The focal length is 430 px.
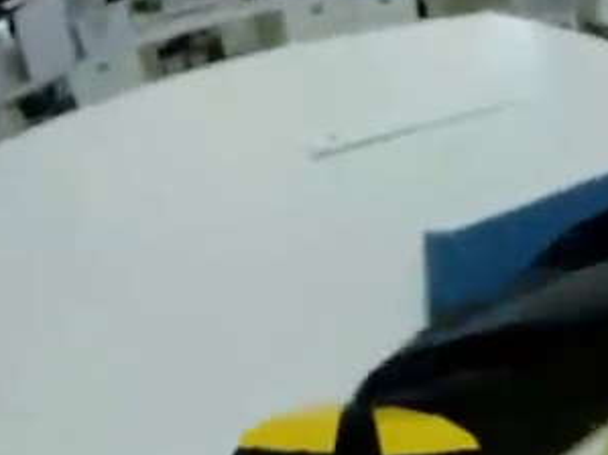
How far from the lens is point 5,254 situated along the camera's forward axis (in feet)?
1.29

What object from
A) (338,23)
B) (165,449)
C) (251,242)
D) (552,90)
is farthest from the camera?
(338,23)

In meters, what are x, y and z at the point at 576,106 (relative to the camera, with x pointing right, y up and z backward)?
(0.328, 0.149, -0.436)

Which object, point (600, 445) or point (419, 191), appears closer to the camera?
point (600, 445)

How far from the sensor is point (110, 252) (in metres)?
0.35

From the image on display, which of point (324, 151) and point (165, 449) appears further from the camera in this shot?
point (324, 151)

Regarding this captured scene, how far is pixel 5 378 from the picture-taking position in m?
0.24

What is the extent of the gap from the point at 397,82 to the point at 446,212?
1.103 feet

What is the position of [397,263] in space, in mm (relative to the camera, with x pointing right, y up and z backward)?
(61, -23, -277)

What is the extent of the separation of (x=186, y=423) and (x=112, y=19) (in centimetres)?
221.4

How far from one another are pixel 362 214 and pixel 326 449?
0.833 ft

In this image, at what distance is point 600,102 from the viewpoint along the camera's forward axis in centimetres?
44.0

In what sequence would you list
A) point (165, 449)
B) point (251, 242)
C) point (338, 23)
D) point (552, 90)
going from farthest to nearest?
point (338, 23), point (552, 90), point (251, 242), point (165, 449)

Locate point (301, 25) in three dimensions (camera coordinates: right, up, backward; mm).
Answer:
(-30, 1071, -2126)

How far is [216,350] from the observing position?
0.799ft

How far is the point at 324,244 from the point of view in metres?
0.31

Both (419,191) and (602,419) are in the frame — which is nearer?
(602,419)

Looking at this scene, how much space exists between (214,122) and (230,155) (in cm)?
12.9

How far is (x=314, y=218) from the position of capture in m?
0.34

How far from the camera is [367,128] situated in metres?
0.46

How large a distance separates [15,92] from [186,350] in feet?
7.36

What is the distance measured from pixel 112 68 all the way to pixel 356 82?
1.76m

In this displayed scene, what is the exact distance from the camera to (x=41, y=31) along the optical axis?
173.7 centimetres
